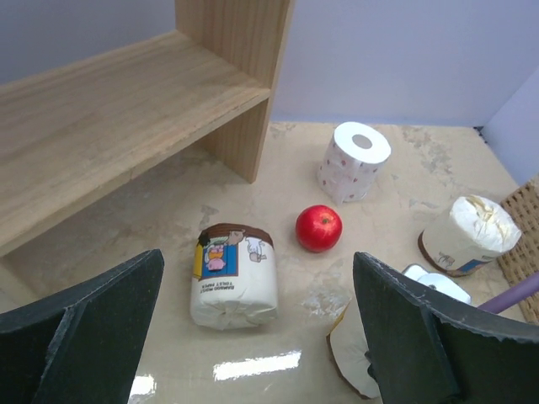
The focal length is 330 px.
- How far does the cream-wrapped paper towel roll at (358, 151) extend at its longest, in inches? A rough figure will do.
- I make the cream-wrapped paper towel roll at (358, 151) about 6 inches.
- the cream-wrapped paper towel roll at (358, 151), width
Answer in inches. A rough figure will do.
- Looks like 4 inches.
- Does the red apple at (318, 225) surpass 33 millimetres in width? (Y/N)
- Y.
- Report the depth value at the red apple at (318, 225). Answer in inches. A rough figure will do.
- It's about 21 inches away.
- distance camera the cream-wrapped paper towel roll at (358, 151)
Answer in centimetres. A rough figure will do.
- Depth: 58 centimetres.
